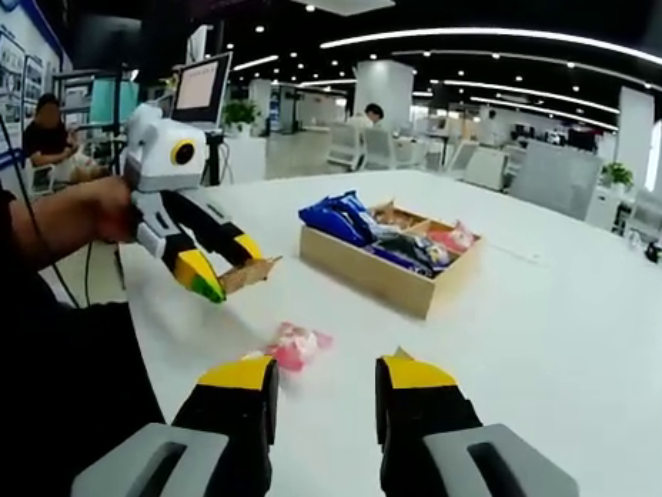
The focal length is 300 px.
Kindly provide the distance between the packet at (248, 276) and the table at (558, 317).
377 mm
Which object, the spot at (261, 149) or the table at (558, 317), has more distance to the camera?
The spot at (261, 149)
How far into the scene is the spot at (428, 142), counting from the camera?
3486 mm
Order the packet at (248, 276) and the spot at (428, 253) by distance to the camera: which is closest?
The packet at (248, 276)
I want to know how far the spot at (428, 253) is from the spot at (361, 306).
94 mm
Camera distance of the spot at (294, 353)?
225 mm
